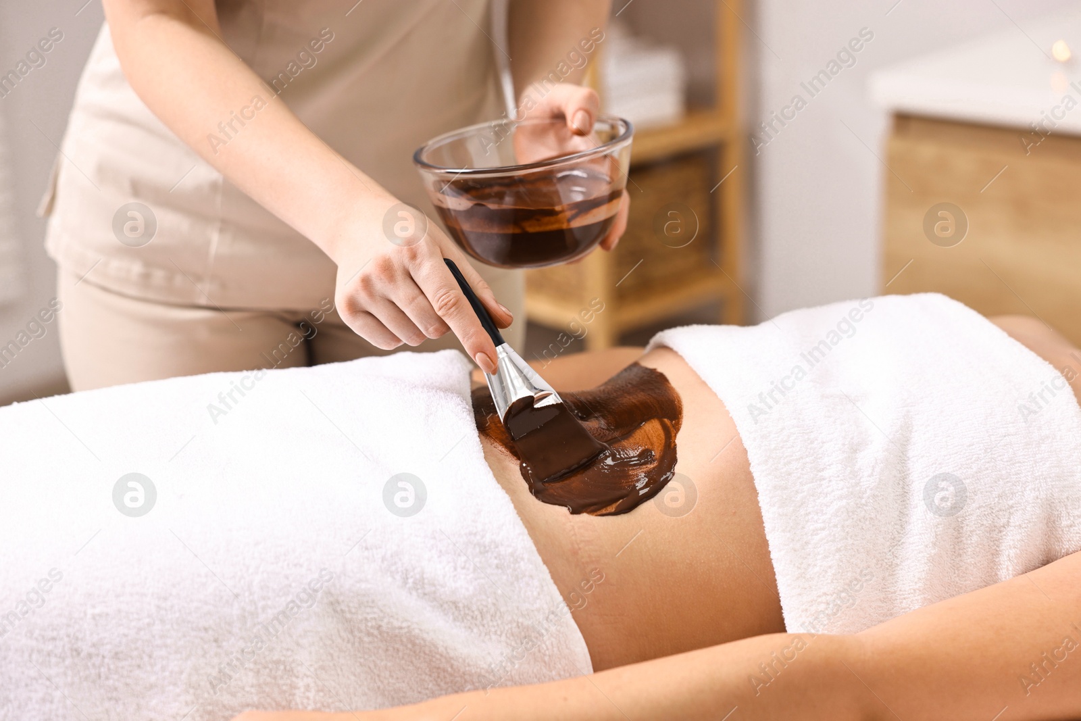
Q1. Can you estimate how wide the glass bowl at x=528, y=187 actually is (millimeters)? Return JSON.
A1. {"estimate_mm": 140}

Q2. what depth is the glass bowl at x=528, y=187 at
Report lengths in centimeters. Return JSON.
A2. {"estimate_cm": 97.9}

